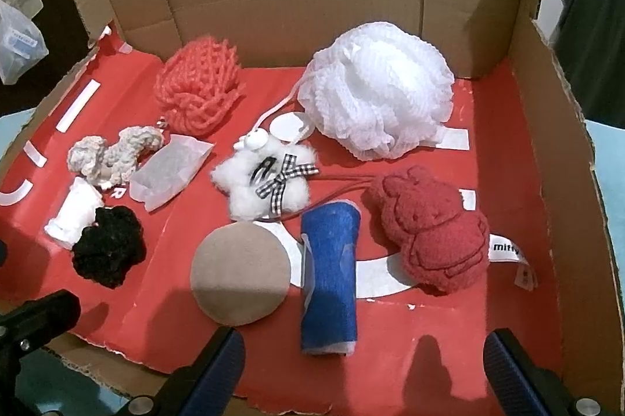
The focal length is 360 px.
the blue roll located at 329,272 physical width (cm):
2.5
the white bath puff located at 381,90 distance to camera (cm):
17.7
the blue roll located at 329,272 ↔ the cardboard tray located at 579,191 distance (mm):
113
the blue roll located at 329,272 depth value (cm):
15.9
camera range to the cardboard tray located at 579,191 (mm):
124
